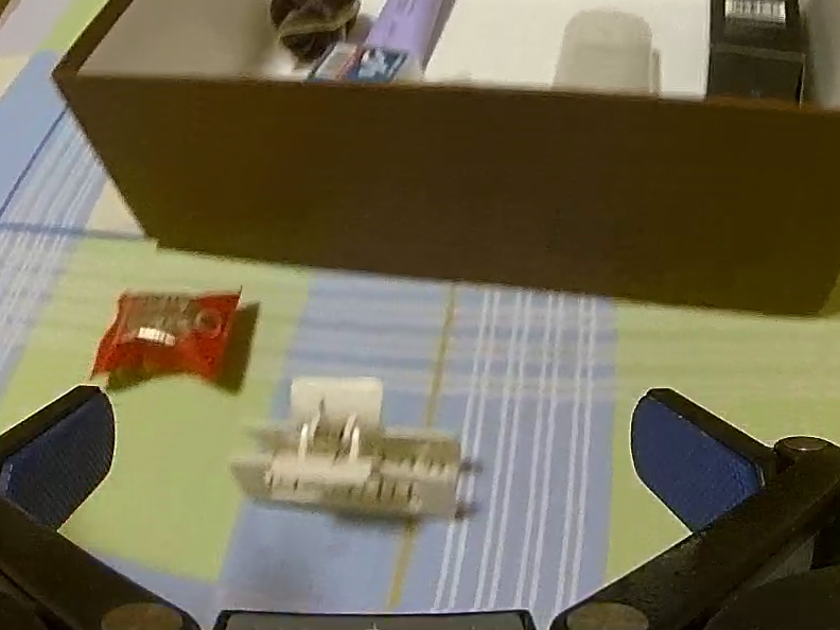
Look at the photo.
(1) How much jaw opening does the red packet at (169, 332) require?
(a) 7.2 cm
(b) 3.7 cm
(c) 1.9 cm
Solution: (b)
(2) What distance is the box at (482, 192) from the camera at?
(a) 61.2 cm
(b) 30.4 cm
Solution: (b)
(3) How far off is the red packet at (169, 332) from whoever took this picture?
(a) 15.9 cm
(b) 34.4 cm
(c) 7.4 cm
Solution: (b)
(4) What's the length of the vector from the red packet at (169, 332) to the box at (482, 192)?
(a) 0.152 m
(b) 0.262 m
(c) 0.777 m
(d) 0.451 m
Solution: (a)
